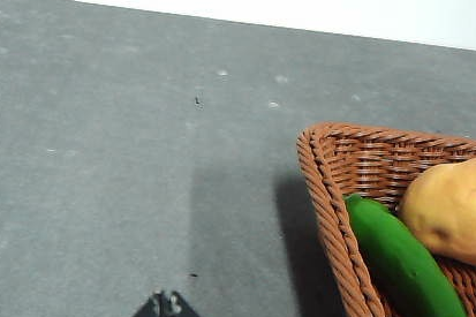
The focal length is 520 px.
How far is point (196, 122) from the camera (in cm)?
47.1
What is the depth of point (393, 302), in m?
0.287
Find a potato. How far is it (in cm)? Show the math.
Location: (463, 209)
Edges: (462, 163), (462, 261)
Size in the image = 261 - 163 = 98 px
Real size ≈ 5.7 cm
Distance from the camera = focal length × real size / size in the image = 520 × 5.7 / 98 = 30.2 cm
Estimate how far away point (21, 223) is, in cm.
33.0
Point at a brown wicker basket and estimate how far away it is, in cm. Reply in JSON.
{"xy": [371, 161], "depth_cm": 35.6}
